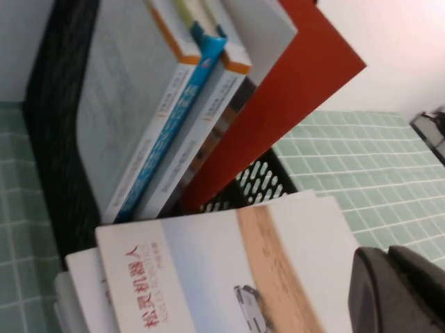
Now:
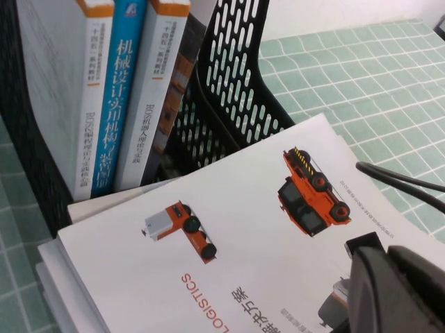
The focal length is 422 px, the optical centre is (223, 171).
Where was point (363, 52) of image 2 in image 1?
[348, 133]
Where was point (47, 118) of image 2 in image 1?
[94, 141]
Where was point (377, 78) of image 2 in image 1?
[358, 157]
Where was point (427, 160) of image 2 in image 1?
[399, 236]
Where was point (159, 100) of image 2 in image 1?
[201, 139]
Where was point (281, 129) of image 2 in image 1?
[280, 187]
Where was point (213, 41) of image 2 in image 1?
hidden
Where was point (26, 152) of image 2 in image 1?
[51, 172]
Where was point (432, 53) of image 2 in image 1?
[406, 143]
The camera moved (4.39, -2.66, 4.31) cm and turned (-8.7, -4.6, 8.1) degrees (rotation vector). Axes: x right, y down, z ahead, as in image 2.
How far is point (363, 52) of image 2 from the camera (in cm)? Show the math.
Same point in image 1: (348, 133)
Lens distortion: small
Corrected for the turn = (348, 133) rotated by (8.7, 4.6, -8.1) degrees = (378, 44)
Disparity in x = 378 - 363 = 15 px
Pixels from centre = 378 - 223 = 155 px
Depth = (focal length * move right - pixels from centre * move ahead) / disparity = (422 * 4.39 - 155 * 4.31) / 15 = (1852.58 - 668.05) / 15 = 1184.53 / 15 = 79.0 cm
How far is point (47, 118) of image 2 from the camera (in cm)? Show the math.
Same point in image 1: (94, 141)
Lens distortion: small
Corrected for the turn = (94, 141) rotated by (8.7, 4.6, -8.1) degrees = (121, 93)
Disparity in x = 121 - 47 = 74 px
Pixels from centre = 121 - 223 = -102 px
Depth = (focal length * move right - pixels from centre * move ahead) / disparity = (422 * 4.39 - (-102) * 4.31) / 74 = (1852.58 - (-439.62)) / 74 = 2292.2 / 74 = 31.0 cm
